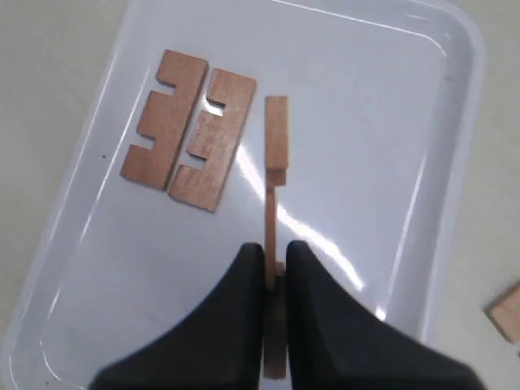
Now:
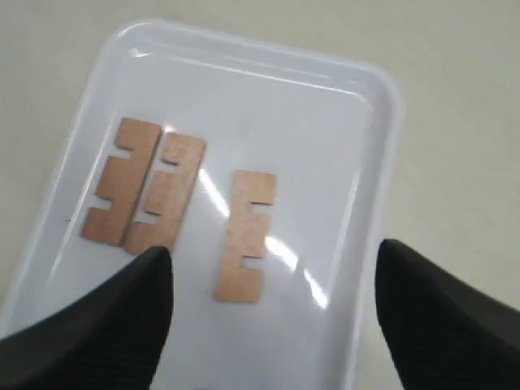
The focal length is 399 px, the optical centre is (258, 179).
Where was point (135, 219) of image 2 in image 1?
[179, 162]
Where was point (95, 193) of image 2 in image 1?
[136, 131]
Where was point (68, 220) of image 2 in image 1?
[107, 158]
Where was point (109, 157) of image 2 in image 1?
[151, 92]
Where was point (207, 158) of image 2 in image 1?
[257, 99]
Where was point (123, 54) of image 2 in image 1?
out of view
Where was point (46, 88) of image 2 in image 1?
[84, 12]
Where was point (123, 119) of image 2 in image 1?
[165, 51]
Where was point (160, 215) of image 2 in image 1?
[206, 160]
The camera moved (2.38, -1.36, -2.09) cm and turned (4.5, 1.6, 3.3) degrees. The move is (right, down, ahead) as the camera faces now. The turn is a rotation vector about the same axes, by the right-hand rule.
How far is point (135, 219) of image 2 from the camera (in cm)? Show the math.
Same point in image 1: (179, 162)
Lens distortion: small
With the camera's turn undone = (179, 162) rotated by (-4.5, -1.6, -3.3) degrees = (167, 198)
Parallax in x = 167 - 135 = 32 px
Pixels from centre = 167 - 258 = -91 px
Depth = (focal length * move right - pixels from centre * move ahead) / parallax = (399 * 2.38 - (-91) * (-2.09)) / 32 = (949.62 - 190.19) / 32 = 759.43 / 32 = 23.7 cm
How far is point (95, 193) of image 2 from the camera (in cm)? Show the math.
Same point in image 1: (136, 131)
Lens distortion: small
With the camera's turn undone = (136, 131) rotated by (-4.5, -1.6, -3.3) degrees = (123, 170)
Parallax in x = 123 - 95 = 28 px
Pixels from centre = 123 - 258 = -135 px
Depth = (focal length * move right - pixels from centre * move ahead) / parallax = (399 * 2.38 - (-135) * (-2.09)) / 28 = (949.62 - 282.15) / 28 = 667.47 / 28 = 23.8 cm
